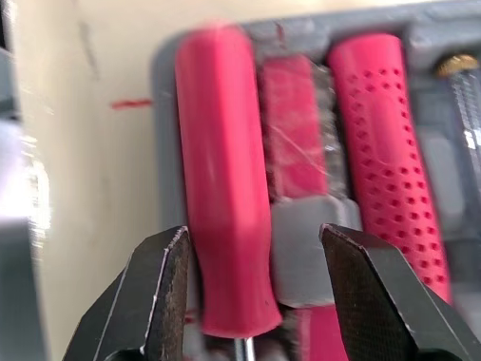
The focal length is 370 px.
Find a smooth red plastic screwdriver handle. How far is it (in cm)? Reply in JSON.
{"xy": [223, 178], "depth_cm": 9.8}
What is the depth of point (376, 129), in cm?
11.0
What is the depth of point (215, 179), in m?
0.099
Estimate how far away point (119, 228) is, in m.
0.130
